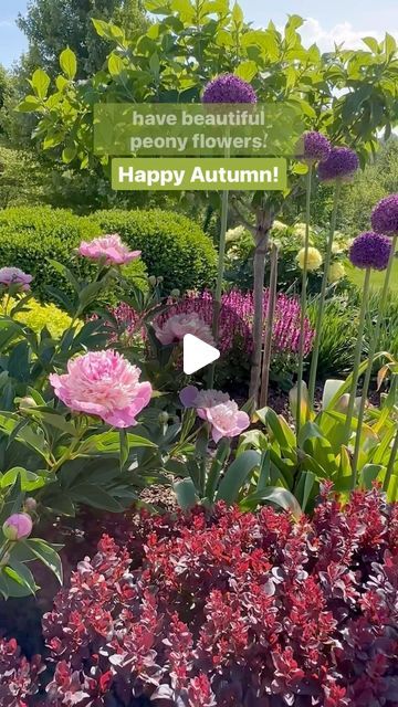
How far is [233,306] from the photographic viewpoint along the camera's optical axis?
459 centimetres

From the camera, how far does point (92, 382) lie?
140 cm

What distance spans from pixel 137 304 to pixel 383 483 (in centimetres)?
105

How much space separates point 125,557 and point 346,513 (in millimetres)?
578

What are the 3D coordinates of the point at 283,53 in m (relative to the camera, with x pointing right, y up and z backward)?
(0.34, 1.21, -2.87)

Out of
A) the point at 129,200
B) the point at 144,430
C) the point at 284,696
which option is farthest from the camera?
the point at 129,200

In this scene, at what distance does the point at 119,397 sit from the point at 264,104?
1.80 m

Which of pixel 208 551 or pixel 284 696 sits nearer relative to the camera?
pixel 284 696

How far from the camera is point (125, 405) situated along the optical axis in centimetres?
141

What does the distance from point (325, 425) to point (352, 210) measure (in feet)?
73.1

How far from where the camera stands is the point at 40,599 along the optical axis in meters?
1.73

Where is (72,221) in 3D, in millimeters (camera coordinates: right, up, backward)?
(-1165, 1216, -6539)

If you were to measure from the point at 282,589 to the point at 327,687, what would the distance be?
28 centimetres

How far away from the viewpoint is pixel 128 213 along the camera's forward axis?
25.8 ft

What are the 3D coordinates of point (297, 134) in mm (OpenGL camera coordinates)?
(399, 885, -2865)

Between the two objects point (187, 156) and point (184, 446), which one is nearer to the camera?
point (184, 446)

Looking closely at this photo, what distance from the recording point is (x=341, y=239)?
26.1 ft

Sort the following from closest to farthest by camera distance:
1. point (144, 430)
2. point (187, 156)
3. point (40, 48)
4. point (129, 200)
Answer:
point (144, 430) < point (187, 156) < point (129, 200) < point (40, 48)

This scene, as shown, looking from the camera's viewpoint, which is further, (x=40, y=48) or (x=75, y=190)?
(x=40, y=48)

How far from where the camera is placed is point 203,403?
196 centimetres

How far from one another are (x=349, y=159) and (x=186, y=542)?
4.63 feet

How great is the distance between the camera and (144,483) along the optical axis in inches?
80.8

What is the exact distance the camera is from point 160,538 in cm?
188
